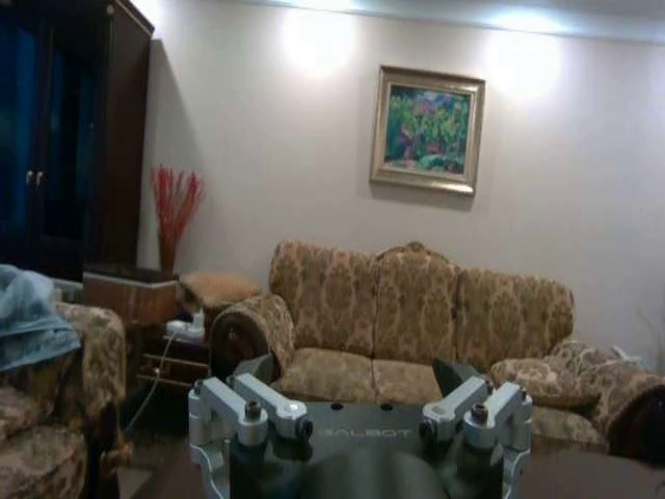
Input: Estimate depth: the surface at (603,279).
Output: The surface at (603,279) has a depth from the camera of 100.4 inches.
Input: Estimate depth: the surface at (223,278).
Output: The surface at (223,278) has a depth from the camera of 90.9 inches.
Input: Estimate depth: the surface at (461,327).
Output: The surface at (461,327) has a depth from the camera of 88.8 inches.
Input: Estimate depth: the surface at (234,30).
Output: The surface at (234,30) has a depth from the camera of 105.6 inches.
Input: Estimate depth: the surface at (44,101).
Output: The surface at (44,101) has a depth from the camera of 91.1 inches.
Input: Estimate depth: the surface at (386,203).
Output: The surface at (386,203) has a depth from the camera of 103.6 inches.
